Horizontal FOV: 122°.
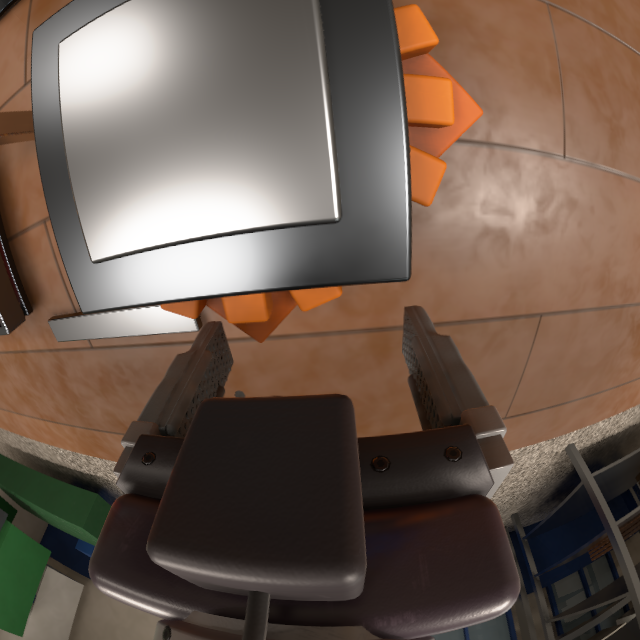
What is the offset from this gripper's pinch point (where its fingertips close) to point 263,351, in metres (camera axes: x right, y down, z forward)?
(-0.043, 0.018, 0.087)

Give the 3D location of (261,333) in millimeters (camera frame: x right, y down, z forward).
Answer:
(-26, 6, 134)

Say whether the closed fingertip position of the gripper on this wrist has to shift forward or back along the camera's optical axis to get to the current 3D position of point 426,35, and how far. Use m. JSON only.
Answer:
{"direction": "back", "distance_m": 0.096}

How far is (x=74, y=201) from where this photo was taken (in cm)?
6.1

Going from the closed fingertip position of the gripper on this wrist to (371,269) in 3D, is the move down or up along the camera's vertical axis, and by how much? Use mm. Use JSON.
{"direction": "up", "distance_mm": 21}

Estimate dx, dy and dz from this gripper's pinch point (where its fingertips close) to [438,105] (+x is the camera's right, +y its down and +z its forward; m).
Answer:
(0.042, -0.078, -0.083)

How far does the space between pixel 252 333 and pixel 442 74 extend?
0.134 m

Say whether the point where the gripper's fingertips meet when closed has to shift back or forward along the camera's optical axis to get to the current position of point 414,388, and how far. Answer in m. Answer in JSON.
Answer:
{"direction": "back", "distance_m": 0.030}

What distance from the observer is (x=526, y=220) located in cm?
18.3

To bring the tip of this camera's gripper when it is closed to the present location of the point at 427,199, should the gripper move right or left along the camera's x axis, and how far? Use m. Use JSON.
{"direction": "right", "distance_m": 0.040}

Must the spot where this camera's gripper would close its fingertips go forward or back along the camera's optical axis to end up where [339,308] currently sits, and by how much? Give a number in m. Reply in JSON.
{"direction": "forward", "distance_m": 0.066}

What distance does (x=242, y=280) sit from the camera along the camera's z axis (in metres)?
0.077

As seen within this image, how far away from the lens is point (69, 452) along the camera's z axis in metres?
1.984

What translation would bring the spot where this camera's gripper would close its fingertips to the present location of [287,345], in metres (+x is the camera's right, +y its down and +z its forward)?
(-0.023, 0.012, 0.084)

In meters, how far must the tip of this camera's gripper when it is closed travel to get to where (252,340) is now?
0.097

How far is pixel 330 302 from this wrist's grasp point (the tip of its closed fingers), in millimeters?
68

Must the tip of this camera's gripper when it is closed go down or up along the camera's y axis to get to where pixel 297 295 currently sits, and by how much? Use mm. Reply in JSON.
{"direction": "up", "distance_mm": 18}

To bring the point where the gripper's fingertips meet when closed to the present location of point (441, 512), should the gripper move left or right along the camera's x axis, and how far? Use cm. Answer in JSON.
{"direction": "right", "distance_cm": 2.8}
